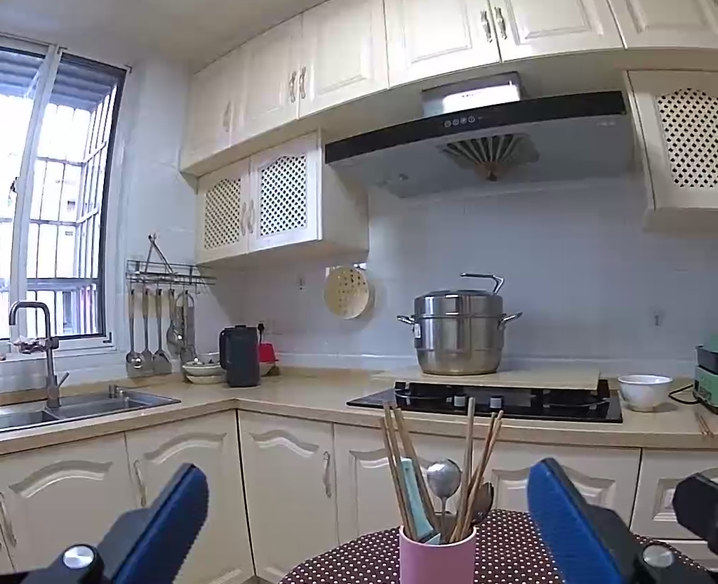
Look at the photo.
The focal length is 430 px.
Along the viewing direction, how far away is the spot at (244,516)? I need it in feet. Just the number.
4.3
Is distance camera to the spot at (245,289) smaller than 20 ft?
yes
Find the real distance, not the image one, between the spot at (707,328) and the spot at (89,135). I need it in feet. Just the number.
8.3
Please tell me the depth of the spot at (290,146) as seen from the camera. I need it in feet. Just the number.
5.4
What depth does the camera see the spot at (402,205) at? I need it in feet. Just the number.
5.6
From this vantage point, how far off is the spot at (403,292)? I need it in feet. Just the number.
5.6
Is the spot at (89,135) less than 4 ft away from where the picture was taken?
no
